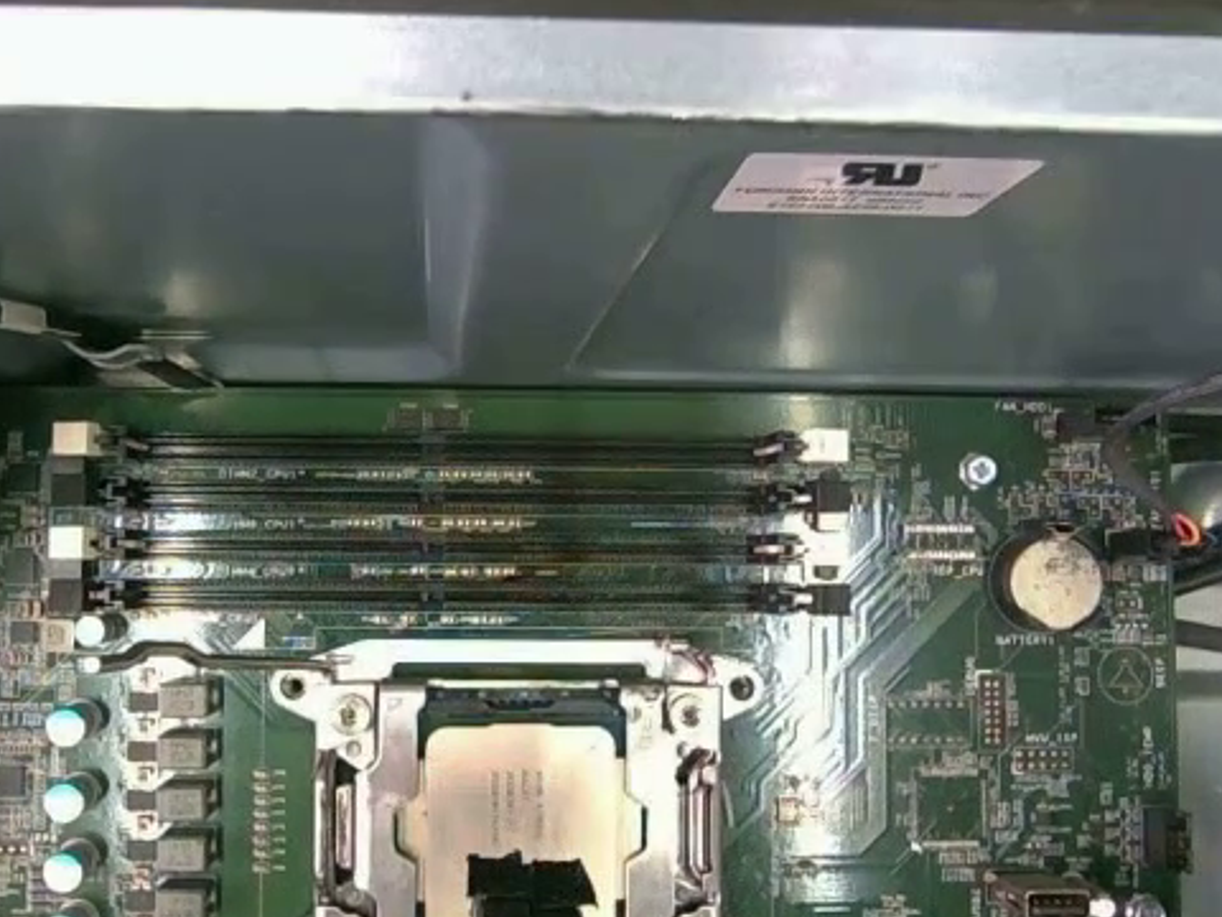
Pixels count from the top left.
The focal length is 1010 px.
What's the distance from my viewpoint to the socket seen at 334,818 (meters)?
The socket seen at 334,818 sits about 0.208 m away.
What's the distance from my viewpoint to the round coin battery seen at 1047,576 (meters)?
The round coin battery seen at 1047,576 sits about 0.213 m away.
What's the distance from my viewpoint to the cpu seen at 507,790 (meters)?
The cpu seen at 507,790 sits about 0.206 m away.
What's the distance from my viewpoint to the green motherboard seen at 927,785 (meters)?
The green motherboard seen at 927,785 sits about 0.217 m away.
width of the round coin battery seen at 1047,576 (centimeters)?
2.4 cm wide.
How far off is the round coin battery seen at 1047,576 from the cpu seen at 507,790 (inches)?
About 4.9 in apart.
